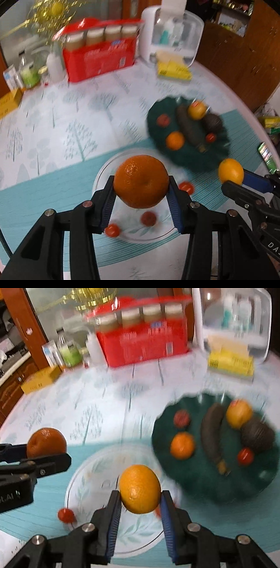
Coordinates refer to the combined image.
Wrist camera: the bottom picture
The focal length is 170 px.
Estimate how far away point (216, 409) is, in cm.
28.6
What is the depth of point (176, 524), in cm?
7.7
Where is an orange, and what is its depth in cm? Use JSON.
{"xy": [46, 442], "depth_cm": 13.6}
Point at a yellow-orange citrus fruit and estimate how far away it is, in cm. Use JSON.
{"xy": [140, 489], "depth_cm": 10.5}
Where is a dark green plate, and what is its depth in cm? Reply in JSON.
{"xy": [195, 482], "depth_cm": 24.2}
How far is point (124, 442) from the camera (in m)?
0.331
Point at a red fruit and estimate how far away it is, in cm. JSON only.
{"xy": [66, 515], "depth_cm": 24.2}
